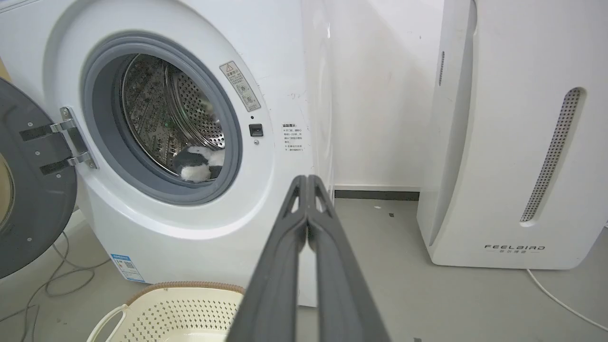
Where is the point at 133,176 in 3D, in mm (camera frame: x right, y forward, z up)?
(-381, 521, -16)

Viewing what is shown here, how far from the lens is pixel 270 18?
305 millimetres

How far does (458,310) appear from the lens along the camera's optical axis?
56.7 cm

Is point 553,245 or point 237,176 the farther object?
point 553,245

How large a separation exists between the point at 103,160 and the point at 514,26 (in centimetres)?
84.6

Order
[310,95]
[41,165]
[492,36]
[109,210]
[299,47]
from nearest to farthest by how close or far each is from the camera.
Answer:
[299,47] → [310,95] → [492,36] → [41,165] → [109,210]

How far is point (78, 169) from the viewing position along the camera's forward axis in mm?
517

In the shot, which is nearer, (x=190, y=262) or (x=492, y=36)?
(x=492, y=36)

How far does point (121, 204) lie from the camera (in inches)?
21.94

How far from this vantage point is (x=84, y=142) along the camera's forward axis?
1.625ft

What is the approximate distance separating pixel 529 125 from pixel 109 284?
3.933 feet

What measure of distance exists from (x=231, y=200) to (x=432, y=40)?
2.464ft

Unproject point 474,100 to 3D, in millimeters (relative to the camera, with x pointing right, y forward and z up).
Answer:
(335, 447, 134)

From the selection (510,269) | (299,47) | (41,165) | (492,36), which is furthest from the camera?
(510,269)

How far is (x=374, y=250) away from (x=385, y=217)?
0.18m

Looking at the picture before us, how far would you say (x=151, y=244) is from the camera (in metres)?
0.58

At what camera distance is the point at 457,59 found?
1.547 ft

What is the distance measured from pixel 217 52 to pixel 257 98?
0.296 ft

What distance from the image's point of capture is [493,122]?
450 millimetres

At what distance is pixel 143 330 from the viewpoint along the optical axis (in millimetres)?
516

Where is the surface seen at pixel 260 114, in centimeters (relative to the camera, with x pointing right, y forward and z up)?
(-7.0, 39.0, 9.2)

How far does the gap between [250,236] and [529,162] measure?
604mm

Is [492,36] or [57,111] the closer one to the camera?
[492,36]
